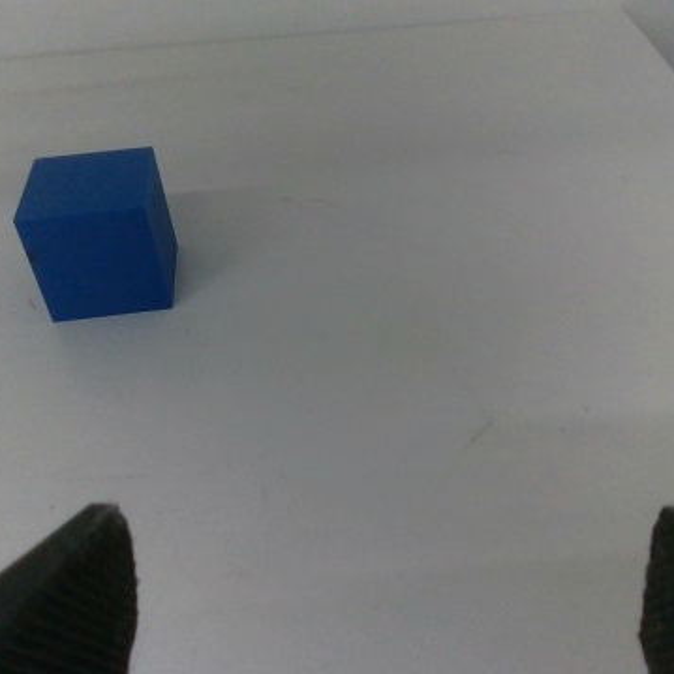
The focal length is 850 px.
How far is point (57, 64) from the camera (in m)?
0.586
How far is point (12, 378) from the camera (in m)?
0.341
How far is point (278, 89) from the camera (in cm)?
53.4
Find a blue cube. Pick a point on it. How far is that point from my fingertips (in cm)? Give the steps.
Where the fingertips would meet: pixel (395, 560), depth: about 11.9 cm
Blue cube: pixel (91, 220), depth: about 33.6 cm
Forward = object depth - fingertip depth = 33.6 - 11.9 = 21.7 cm
Right of the fingertips: about -10.8 cm
Down from the fingertips: about -7.6 cm
Straight-line distance = sqrt(forward^2 + right^2 + down^2) = sqrt(21.7^2 + (-10.8)^2 + (-7.6)^2) = 25.4 cm
